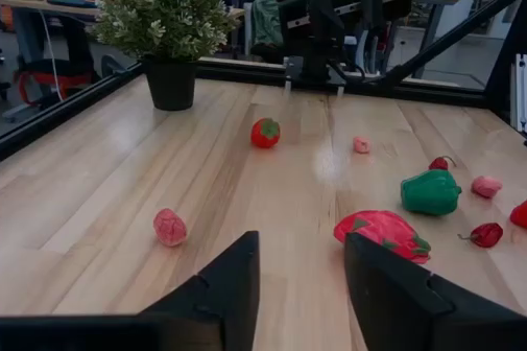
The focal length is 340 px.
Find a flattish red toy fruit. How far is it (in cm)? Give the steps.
Pixel: (385, 230)
Edge pixels: (341, 219), (429, 244)
Apparent size = √((429 − 341)² + (244 − 219)²) = 91 px
Physical size ≈ 7.2 cm
Distance = focal length × physical size ÷ apparent size = 340 × 7.2 ÷ 91 = 26.9 cm
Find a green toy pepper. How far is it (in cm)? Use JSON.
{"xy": [431, 192], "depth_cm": 34.2}
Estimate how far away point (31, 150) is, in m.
0.408
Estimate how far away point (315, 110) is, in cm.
60.6
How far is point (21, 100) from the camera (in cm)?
304.4
